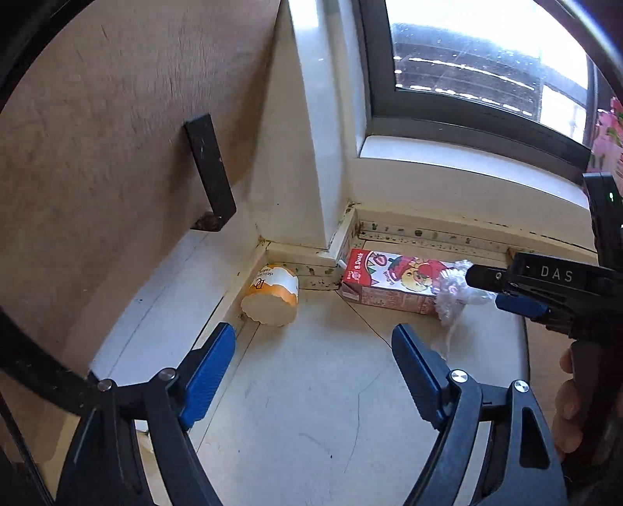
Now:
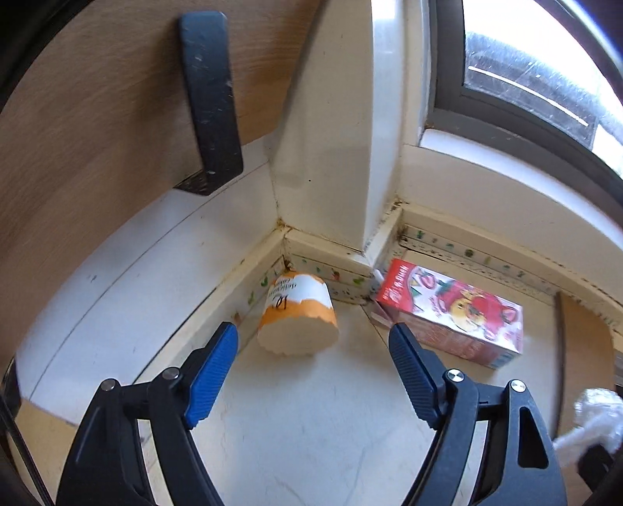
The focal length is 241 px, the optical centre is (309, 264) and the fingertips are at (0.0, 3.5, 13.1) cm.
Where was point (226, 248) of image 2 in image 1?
[226, 266]
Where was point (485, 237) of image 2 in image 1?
[430, 218]
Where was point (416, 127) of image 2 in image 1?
[355, 142]
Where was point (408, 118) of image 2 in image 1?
[347, 136]
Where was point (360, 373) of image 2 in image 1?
[342, 337]
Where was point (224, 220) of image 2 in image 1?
[221, 245]
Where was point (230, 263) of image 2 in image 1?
[231, 276]
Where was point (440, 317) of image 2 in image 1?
[394, 285]
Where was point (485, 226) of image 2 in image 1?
[426, 210]
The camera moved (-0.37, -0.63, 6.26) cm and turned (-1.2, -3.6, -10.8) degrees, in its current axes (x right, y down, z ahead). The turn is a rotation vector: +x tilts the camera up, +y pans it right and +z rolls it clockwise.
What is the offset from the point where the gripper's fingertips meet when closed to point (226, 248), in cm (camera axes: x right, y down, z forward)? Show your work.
Match in image 1: (226, 266)
Lens distortion: small
Corrected for the turn = (226, 266) rotated by (1.2, 3.6, 10.8) degrees = (244, 247)
Parallax in x = 244 - 226 = 18 px
Pixels from centre = 244 - 309 = -65 px
Depth = (focal length · move right - pixels from centre · move ahead) / parallax = (241 · (-0.37) - (-65) · 6.26) / 18 = (-89.17 - (-406.9)) / 18 = 317.73 / 18 = 17.7 cm
Right of the camera ≈ -6.4 cm
Down from the camera ≈ -1.2 cm
Offset = (right, down, depth) - fingertips = (-6.4, -1.2, 17.7) - (0.0, 3.5, 13.1) = (-6.4, -4.7, 4.6) cm
Would the fingertips close on that exact spot? no
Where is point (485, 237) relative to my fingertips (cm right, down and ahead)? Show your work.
Match in image 1: (430, 218)
Lens distortion: too large to triangulate
Estimated depth ≈ 18.2 cm
Right of the camera ≈ 16.6 cm
Down from the camera ≈ -2.5 cm
Offset = (right, down, depth) - fingertips = (16.6, -2.5, 18.2) - (0.0, 3.5, 13.1) = (16.6, -6.0, 5.1) cm
Would the fingertips close on that exact spot? no
